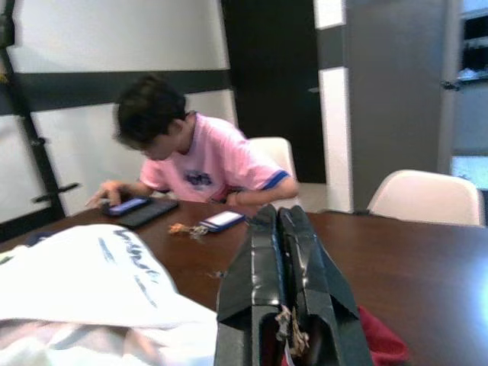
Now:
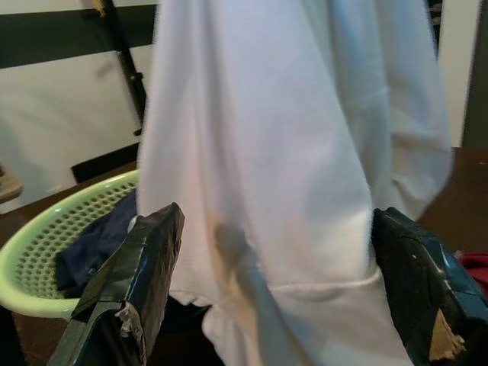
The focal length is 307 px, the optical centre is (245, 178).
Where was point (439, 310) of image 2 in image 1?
on the gripper
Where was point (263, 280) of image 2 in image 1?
out of view
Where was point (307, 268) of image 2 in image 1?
out of view
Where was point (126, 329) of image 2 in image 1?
on the gripper
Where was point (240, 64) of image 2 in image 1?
out of view
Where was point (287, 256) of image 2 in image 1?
out of view
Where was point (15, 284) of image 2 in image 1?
out of view
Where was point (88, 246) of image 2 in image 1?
out of view
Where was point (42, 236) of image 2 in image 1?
out of view
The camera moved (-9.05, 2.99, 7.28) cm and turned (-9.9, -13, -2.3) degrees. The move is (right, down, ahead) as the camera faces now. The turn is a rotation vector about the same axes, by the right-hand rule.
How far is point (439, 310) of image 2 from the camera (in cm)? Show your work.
Match in image 1: it moves with the camera, so can't triangulate
Estimated depth ≈ 6.8 cm
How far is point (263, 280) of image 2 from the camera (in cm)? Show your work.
Match in image 1: out of view, so can't triangulate
Estimated depth ≈ 12.2 cm
